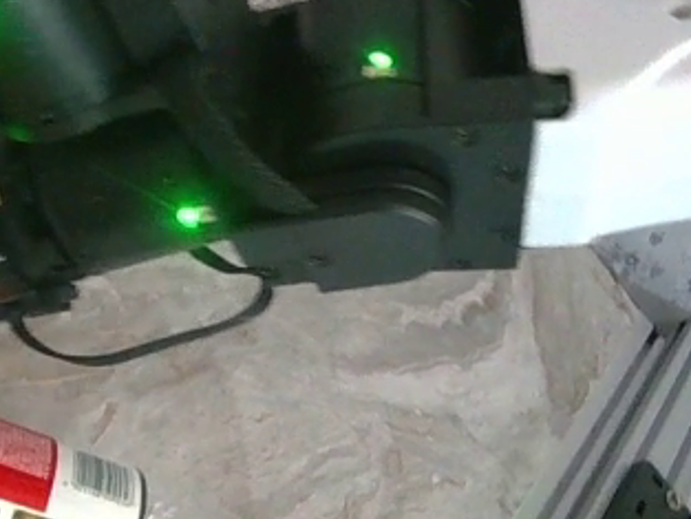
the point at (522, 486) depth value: 0.551 m
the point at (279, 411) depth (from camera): 0.460 m
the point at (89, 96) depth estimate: 0.199 m
